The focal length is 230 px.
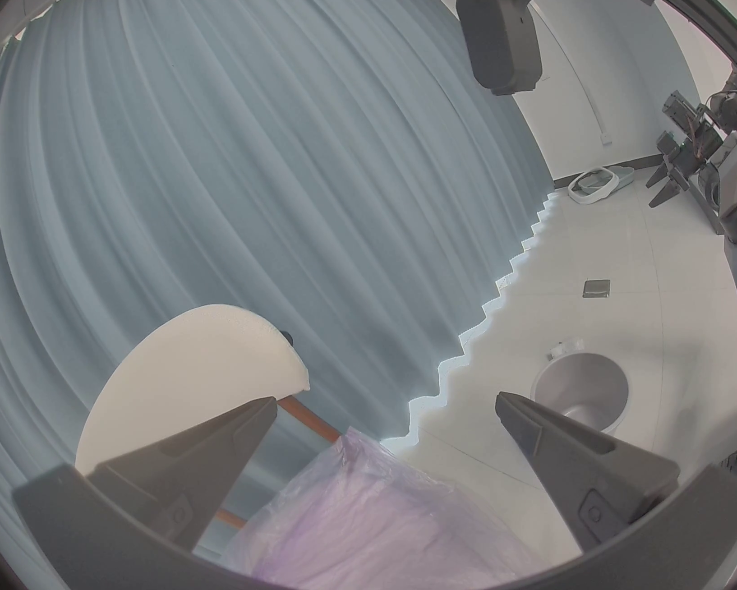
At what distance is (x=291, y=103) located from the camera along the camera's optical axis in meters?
0.609

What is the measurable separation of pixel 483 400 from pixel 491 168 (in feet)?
3.919

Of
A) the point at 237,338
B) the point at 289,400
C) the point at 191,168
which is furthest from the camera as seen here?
the point at 191,168

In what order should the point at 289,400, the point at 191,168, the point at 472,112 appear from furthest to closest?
the point at 472,112 > the point at 191,168 > the point at 289,400

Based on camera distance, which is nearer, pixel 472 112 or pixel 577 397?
pixel 577 397

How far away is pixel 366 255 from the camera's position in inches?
31.88

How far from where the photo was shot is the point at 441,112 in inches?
37.13

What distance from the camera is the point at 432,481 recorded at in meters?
0.279

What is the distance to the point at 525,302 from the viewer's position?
99.0 cm

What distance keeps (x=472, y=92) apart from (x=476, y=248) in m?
1.048

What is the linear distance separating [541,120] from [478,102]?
93.8 cm

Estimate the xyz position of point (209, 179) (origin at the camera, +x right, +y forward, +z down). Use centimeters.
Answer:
(-41.9, 50.0, -29.3)

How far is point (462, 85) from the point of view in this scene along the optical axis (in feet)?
3.303

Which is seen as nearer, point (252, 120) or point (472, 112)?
point (252, 120)

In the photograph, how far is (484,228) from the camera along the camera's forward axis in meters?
1.100

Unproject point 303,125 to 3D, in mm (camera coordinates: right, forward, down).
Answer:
(-220, 641, -550)

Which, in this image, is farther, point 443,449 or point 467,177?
point 467,177

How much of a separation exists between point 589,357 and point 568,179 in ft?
6.874

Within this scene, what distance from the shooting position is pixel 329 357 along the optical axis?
2.106 feet

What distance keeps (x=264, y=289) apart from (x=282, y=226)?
18.9 cm

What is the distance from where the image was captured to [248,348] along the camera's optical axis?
26.8cm

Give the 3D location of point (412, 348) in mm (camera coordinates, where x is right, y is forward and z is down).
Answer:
(150, 789, 184)

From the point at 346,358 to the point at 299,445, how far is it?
0.318 meters
